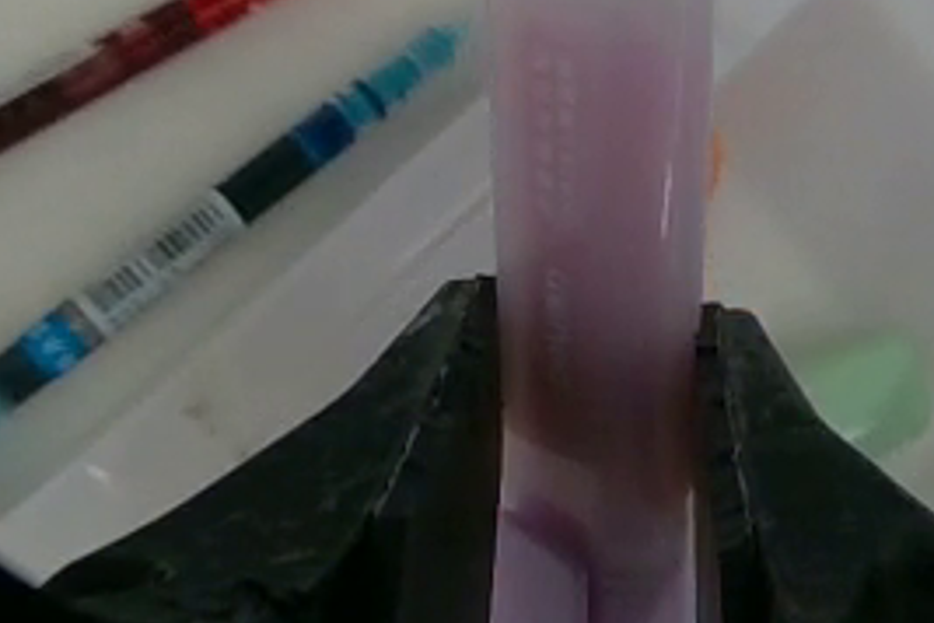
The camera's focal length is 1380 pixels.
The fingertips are 113 millimeters off the table.
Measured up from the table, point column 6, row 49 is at 0 millimeters.
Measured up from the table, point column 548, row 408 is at 116 millimeters.
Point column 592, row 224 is 129 millimeters above the table.
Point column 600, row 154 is 132 millimeters above the table.
